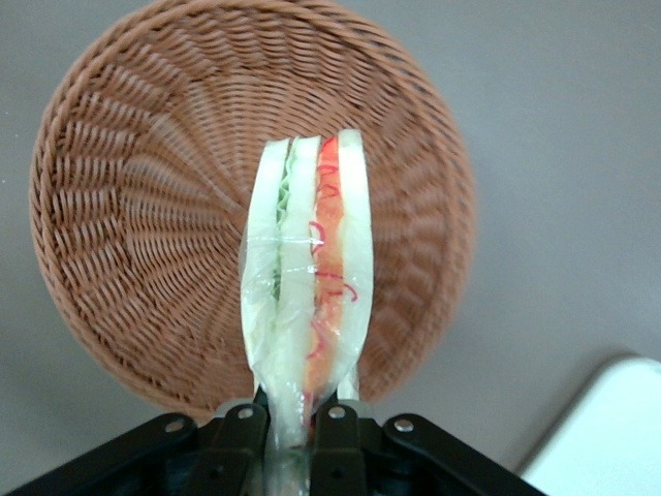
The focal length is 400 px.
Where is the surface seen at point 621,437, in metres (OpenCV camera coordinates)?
(0.242, 0.155, 0.335)

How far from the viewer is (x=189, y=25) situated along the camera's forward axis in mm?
247

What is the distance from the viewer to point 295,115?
28.9 centimetres

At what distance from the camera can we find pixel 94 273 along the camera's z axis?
0.295 metres

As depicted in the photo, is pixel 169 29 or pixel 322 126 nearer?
pixel 169 29

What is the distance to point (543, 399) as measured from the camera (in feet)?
1.097

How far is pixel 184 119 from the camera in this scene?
294 millimetres

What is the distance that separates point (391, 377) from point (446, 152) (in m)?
0.151

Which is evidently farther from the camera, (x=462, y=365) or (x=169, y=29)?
(x=462, y=365)

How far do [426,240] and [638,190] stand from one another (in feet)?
0.562

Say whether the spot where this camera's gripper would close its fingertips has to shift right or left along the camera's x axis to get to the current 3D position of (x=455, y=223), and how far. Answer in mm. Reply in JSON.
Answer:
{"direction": "right", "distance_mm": 89}

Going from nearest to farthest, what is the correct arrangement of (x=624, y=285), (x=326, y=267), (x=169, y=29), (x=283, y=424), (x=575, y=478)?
1. (x=283, y=424)
2. (x=326, y=267)
3. (x=169, y=29)
4. (x=624, y=285)
5. (x=575, y=478)

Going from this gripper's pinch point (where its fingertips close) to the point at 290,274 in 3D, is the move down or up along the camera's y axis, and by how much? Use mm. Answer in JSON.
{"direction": "up", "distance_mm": 45}

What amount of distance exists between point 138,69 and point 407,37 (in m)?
0.187

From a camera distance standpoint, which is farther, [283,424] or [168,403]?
[168,403]

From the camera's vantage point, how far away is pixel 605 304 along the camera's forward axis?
317 mm

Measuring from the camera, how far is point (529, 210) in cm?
30.6

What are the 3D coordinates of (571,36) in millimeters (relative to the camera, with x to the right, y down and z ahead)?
(169, -154, 282)

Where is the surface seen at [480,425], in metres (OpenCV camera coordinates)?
(0.126, 0.147, 0.342)

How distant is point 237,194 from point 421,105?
0.149 m

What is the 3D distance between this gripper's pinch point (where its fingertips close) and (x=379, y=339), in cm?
13.8

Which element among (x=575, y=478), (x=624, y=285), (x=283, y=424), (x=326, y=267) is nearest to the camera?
(x=283, y=424)

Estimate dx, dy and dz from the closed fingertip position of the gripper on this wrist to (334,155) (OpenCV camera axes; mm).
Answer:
(12, -94, 7)

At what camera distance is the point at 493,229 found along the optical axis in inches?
12.22

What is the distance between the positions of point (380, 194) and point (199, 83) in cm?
15.3

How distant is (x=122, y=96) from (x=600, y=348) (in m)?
0.409

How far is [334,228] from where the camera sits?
151 mm
